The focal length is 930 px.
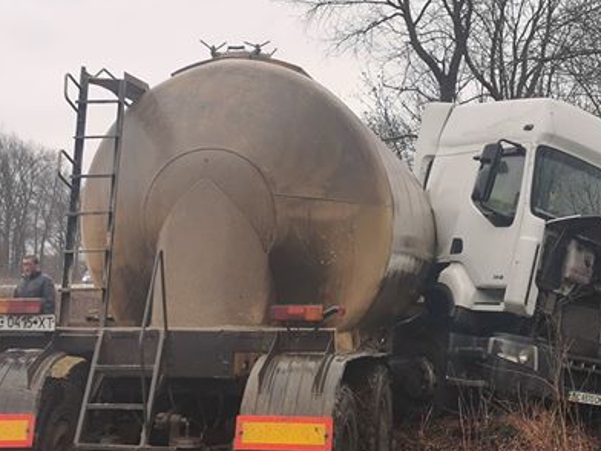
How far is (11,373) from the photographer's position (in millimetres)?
6246

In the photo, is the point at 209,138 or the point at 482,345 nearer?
the point at 209,138

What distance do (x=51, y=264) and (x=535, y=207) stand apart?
60683mm

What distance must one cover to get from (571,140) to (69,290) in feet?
19.1

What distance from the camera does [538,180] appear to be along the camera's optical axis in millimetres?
9699

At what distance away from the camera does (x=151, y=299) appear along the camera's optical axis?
21.1ft

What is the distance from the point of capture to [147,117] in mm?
7061

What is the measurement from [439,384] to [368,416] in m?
3.03

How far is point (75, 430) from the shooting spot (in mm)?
6409

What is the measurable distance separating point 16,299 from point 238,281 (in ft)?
5.26

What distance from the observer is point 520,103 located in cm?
1008

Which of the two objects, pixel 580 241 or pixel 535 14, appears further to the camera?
pixel 535 14

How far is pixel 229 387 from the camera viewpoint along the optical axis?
253 inches

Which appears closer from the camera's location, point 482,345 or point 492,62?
point 482,345

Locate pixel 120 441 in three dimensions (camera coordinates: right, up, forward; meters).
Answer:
(-1.22, -1.46, 6.30)

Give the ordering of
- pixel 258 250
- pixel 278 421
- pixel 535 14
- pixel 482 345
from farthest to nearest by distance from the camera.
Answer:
pixel 535 14 > pixel 482 345 > pixel 258 250 > pixel 278 421

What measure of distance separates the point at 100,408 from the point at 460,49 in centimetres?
2261

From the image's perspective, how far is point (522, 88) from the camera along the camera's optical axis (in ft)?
78.1

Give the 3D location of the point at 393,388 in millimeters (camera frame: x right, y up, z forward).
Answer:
(974, -1714, 9663)

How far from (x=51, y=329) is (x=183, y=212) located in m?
1.22

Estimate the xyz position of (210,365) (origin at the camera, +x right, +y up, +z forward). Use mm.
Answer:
(-591, -927, 6155)

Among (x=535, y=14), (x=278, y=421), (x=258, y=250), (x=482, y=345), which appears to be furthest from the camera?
(x=535, y=14)

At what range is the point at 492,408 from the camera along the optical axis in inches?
365
